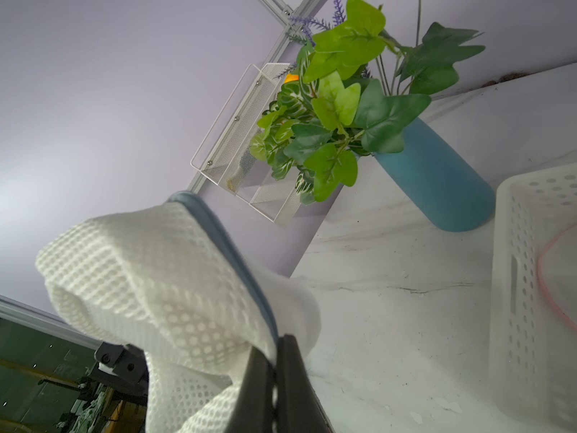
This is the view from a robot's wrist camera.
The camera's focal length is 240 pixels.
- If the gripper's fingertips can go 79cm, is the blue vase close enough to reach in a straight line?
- yes
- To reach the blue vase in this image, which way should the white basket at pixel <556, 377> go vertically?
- up
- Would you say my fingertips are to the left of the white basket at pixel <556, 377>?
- yes
